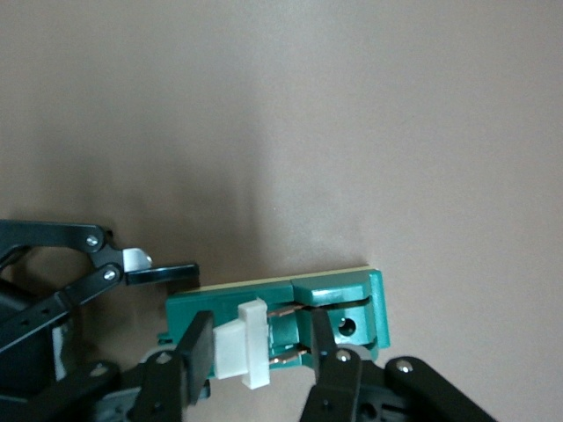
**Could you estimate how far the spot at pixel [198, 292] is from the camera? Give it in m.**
~0.189 m.

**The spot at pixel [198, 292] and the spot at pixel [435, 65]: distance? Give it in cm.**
~20.9 cm.

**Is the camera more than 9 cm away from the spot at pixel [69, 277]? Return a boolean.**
True

